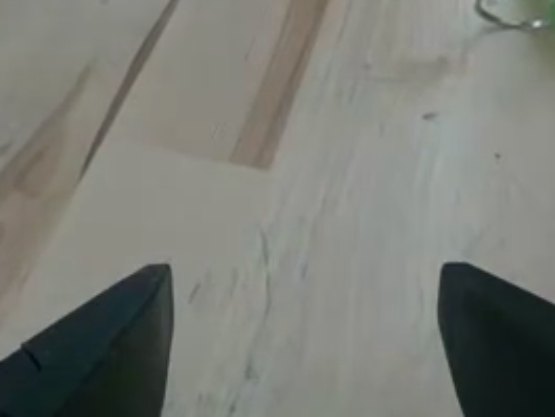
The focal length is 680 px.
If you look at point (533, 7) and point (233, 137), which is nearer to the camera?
point (233, 137)

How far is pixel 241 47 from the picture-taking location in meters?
0.18

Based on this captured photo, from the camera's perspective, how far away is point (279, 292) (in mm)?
143

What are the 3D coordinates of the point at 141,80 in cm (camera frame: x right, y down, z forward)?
(-3.6, -3.4, 17.8)

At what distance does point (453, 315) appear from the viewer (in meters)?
0.10

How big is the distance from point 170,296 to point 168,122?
7.7cm

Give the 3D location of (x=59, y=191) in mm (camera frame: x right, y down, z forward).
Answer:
(-52, -4, 159)

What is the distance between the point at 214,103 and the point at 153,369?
0.09 metres

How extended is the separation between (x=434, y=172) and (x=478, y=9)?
60 mm

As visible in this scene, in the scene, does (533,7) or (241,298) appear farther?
(533,7)

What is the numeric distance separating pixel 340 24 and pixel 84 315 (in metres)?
0.13

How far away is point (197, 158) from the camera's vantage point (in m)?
0.16

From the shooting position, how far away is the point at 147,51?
18.4 centimetres

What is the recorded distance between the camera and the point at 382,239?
5.89 inches

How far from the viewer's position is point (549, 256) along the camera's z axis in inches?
5.77

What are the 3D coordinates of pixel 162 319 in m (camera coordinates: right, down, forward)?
(-0.016, 0.016, 0.096)

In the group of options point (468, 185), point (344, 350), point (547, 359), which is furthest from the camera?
point (468, 185)

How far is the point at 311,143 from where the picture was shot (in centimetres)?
16.5

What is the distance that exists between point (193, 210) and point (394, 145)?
0.05 m

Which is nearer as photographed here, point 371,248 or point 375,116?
point 371,248

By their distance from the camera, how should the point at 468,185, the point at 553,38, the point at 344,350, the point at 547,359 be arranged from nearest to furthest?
the point at 547,359
the point at 344,350
the point at 468,185
the point at 553,38

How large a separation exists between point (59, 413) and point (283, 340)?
0.08 m

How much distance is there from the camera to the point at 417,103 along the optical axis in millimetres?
171
